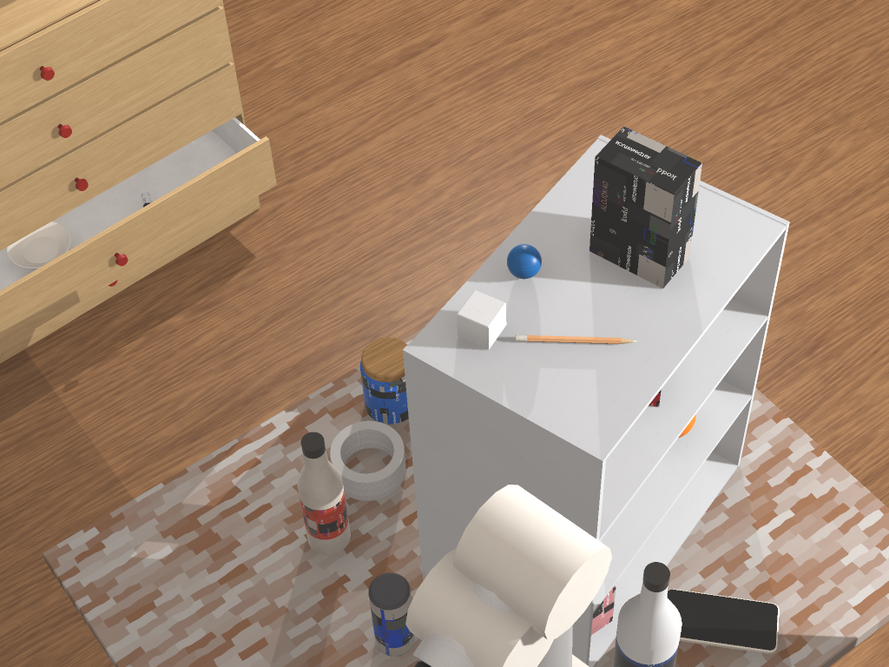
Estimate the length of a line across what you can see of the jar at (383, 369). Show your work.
True span ≈ 12.9 cm
Edges: (383, 338), (384, 423)
Apparent span = √((384 - 383)² + (423 - 338)²) = 85 px
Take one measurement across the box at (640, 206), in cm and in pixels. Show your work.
True span ≈ 11.4 cm
Edges: (592, 200), (695, 214)
Apparent span = √((695 - 592)² + (214 - 200)²) = 104 px
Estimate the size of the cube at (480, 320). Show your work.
True span ≈ 5.3 cm
Edges: (472, 341), (491, 297)
Apparent span = √((491 - 472)² + (341 - 297)²) = 48 px
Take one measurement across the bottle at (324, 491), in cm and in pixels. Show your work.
True span ≈ 5.8 cm
Edges: (300, 496), (343, 489)
Apparent span = √((343 - 300)² + (496 - 489)²) = 44 px
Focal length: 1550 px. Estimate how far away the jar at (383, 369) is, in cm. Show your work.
Distance from the camera = focal length × true span / apparent span = 1550 × 12.9 / 85 = 235.2 cm
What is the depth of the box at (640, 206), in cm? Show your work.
Distance from the camera = focal length × true span / apparent span = 1550 × 11.4 / 104 = 169.9 cm
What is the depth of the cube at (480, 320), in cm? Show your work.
Distance from the camera = focal length × true span / apparent span = 1550 × 5.3 / 48 = 171.1 cm
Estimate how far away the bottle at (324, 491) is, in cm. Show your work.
Distance from the camera = focal length × true span / apparent span = 1550 × 5.8 / 44 = 204.3 cm
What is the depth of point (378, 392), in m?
2.211
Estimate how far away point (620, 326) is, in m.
1.725
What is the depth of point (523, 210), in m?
3.729
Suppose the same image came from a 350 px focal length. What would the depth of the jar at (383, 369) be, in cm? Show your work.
Distance from the camera = focal length × true span / apparent span = 350 × 12.9 / 85 = 53.1 cm
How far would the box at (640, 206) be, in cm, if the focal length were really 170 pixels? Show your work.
Distance from the camera = focal length × true span / apparent span = 170 × 11.4 / 104 = 18.6 cm
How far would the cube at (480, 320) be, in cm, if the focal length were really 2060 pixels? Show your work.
Distance from the camera = focal length × true span / apparent span = 2060 × 5.3 / 48 = 227.5 cm
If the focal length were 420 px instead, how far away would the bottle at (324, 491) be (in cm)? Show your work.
Distance from the camera = focal length × true span / apparent span = 420 × 5.8 / 44 = 55.4 cm
